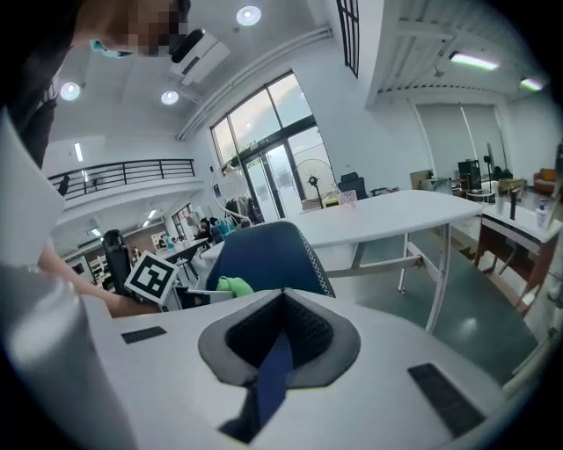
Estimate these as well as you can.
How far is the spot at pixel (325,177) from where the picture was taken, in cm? Estimated at 320.3cm.
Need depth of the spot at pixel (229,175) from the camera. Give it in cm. Its depth is about 60.3cm.
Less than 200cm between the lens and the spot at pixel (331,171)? no
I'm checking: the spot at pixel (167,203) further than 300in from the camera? no
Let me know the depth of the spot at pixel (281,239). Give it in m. Its depth is about 0.368m.
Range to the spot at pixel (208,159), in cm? I'd say 425.8cm.
